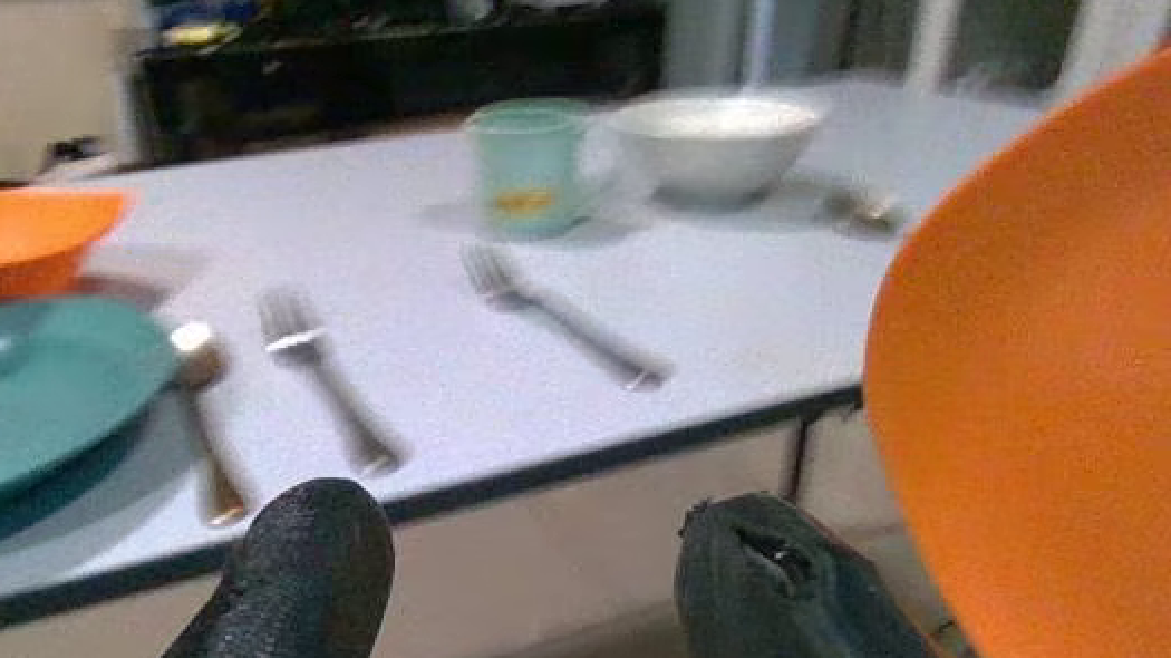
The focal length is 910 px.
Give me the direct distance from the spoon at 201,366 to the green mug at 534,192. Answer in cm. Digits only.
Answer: 30.8
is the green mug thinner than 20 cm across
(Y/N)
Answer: Y.
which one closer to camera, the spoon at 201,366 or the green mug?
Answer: spoon
